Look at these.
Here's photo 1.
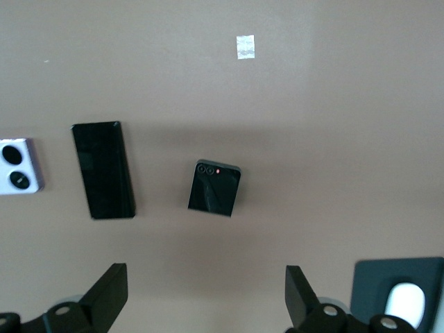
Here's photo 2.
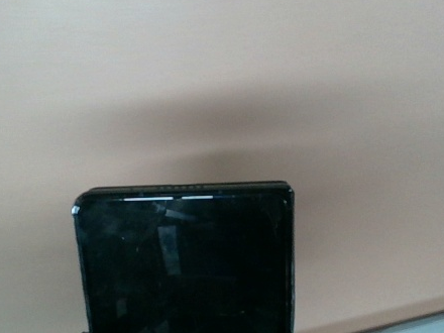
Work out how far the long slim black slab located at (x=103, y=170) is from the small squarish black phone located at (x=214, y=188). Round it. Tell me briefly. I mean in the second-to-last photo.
I get 17 centimetres.
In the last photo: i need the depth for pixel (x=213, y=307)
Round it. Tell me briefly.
Its depth is about 13 centimetres.
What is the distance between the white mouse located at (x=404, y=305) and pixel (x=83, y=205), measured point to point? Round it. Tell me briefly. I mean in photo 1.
roughly 60 centimetres
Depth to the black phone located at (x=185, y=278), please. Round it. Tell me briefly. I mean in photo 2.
The camera is 12 centimetres from the black phone located at (x=185, y=278).
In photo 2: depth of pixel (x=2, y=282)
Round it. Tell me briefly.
Approximately 29 centimetres.
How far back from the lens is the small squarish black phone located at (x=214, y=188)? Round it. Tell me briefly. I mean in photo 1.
The small squarish black phone located at (x=214, y=188) sits about 42 centimetres away.
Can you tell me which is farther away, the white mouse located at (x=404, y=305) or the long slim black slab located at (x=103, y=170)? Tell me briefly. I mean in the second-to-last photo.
The white mouse is more distant.
